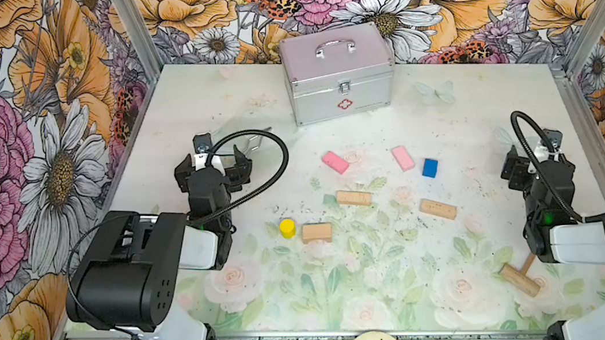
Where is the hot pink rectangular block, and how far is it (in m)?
(332, 160), 1.031 m
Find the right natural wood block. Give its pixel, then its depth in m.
(447, 210), 0.947 m
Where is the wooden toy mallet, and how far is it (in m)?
(518, 278), 0.843 m
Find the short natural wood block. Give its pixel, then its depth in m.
(320, 232), 0.902 m
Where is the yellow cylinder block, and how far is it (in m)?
(287, 228), 0.905 m
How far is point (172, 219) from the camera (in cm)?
51.9
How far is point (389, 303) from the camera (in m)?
0.837
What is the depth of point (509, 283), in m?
0.854
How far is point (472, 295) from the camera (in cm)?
85.1
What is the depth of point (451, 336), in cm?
82.2
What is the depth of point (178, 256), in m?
0.518
